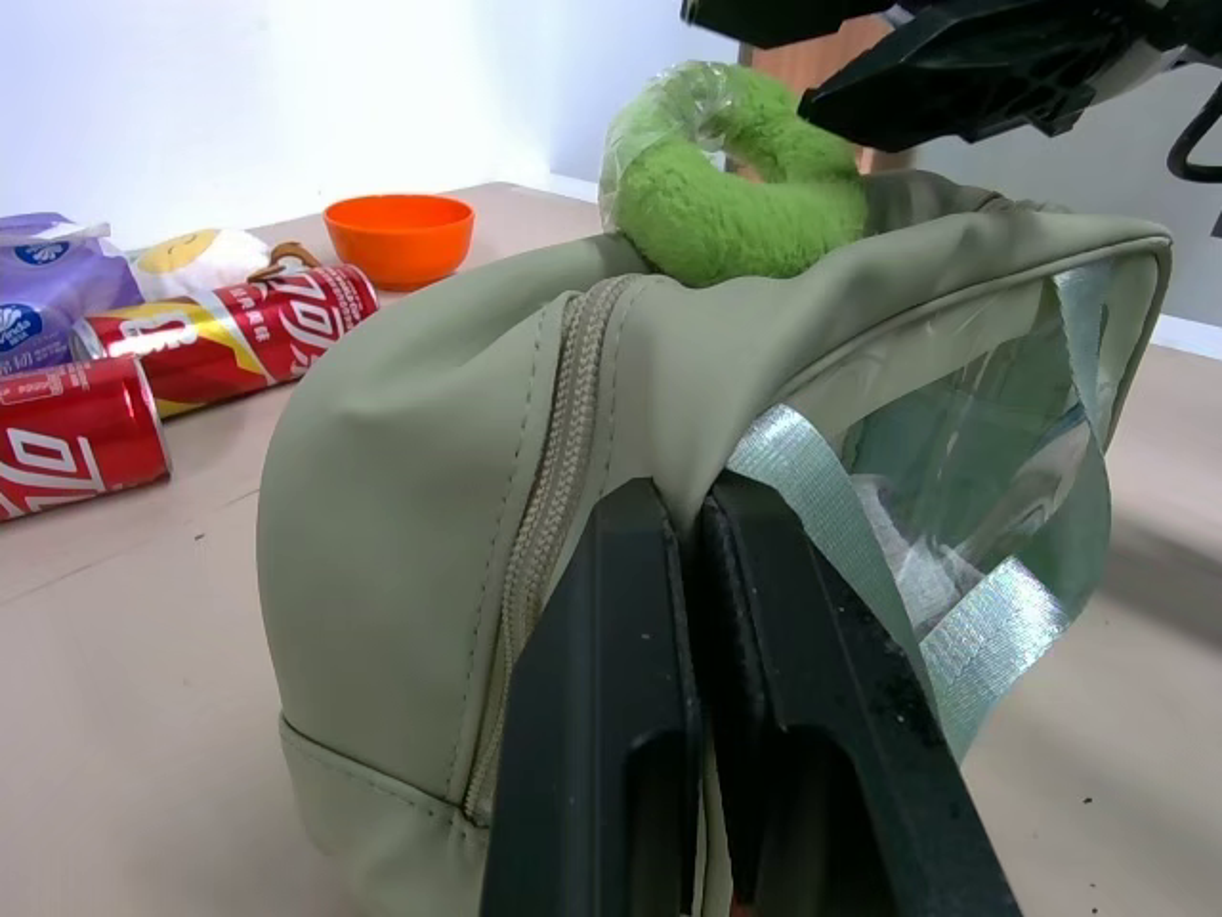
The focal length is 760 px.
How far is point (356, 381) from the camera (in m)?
0.125
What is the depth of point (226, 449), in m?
0.356
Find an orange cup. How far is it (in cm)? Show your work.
Pixel: (430, 247)
Edges: (333, 242), (470, 242)
Apparent size = 470 − 333 = 137 px
Actual size ≈ 9.7 cm
Depth = focal length × actual size / apparent size = 760 × 9.7 / 137 = 53.8 cm
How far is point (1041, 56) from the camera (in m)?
0.160
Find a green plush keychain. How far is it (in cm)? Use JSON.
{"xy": [707, 224], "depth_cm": 14.3}
